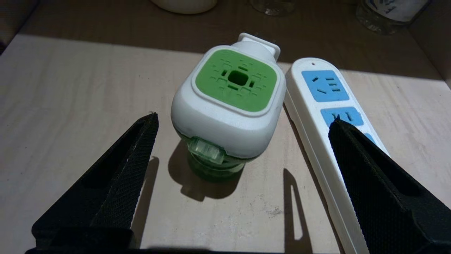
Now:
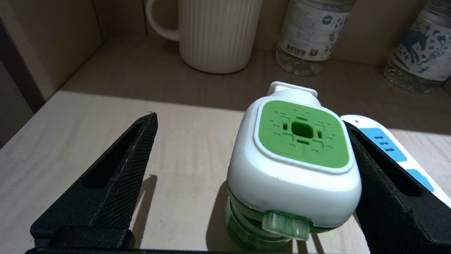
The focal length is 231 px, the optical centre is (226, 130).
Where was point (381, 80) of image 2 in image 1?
[351, 20]
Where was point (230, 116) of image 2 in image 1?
[197, 60]
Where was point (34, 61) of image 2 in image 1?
out of view
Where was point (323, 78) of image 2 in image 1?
[294, 18]
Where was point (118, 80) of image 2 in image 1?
[80, 22]
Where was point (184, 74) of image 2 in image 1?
[150, 15]
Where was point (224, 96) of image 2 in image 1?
[192, 39]
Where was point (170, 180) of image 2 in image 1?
hidden
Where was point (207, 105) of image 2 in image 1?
[174, 48]
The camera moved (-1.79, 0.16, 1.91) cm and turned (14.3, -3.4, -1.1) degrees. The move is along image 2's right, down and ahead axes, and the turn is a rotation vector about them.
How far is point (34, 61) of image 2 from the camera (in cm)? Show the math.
Same point in image 1: out of view, so can't triangulate
Depth by eye: about 18.3 cm
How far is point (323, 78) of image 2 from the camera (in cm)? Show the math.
Same point in image 1: (294, 18)
Lens distortion: small
Corrected for the turn = (294, 18) rotated by (-14.3, 3.4, 1.1) degrees = (304, 83)
Parallax in x = 304 - 323 = -19 px
Pixels from centre = 304 - 226 = 78 px
Depth = (focal length * move right - pixels from centre * move ahead) / parallax = (231 * (-1.79) - 78 * 1.91) / (-19) = (-413.49 - 148.98) / (-19) = -562.47 / (-19) = 29.6 cm
